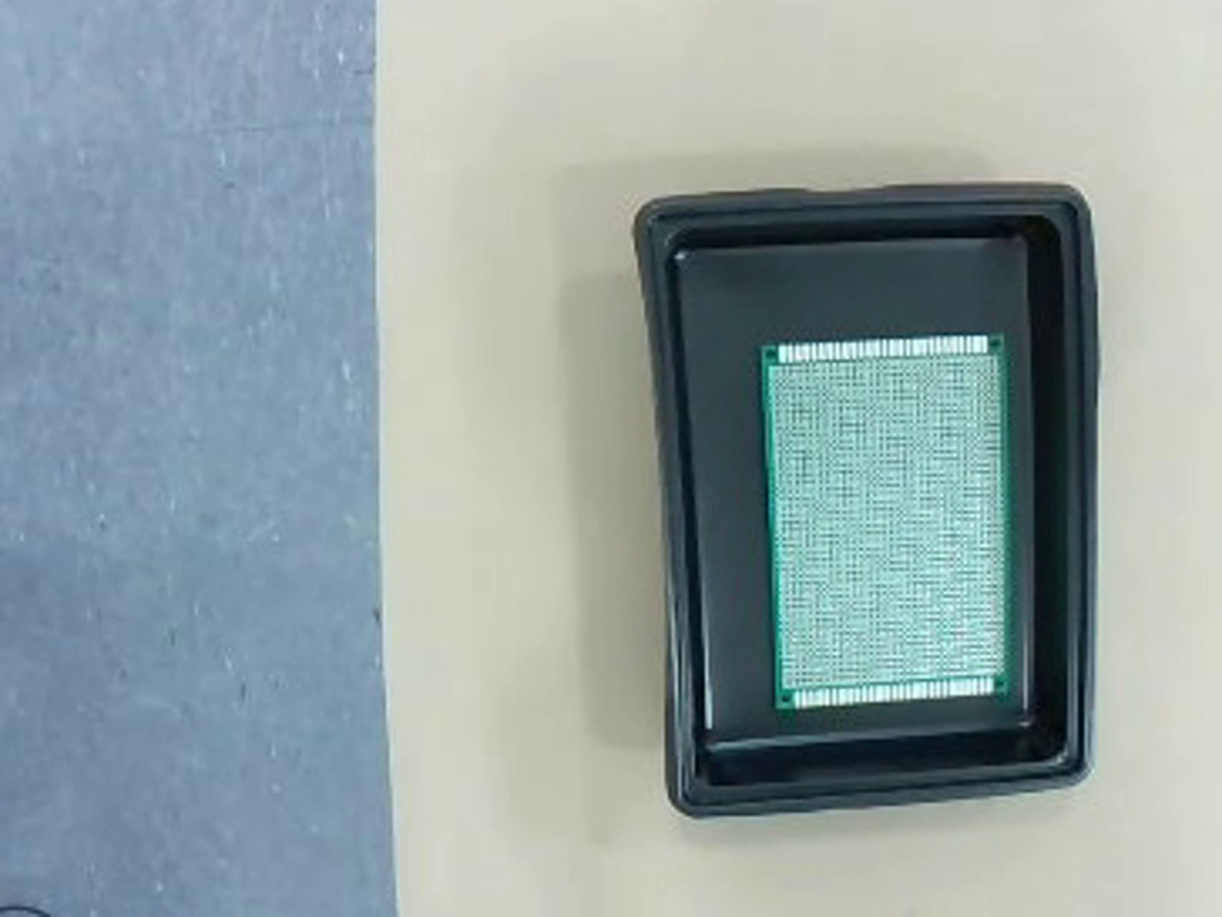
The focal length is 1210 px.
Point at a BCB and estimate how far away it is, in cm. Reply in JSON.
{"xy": [881, 532], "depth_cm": 38.3}
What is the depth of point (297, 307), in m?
1.246
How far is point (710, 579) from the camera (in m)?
0.388
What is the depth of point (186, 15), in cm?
118.0
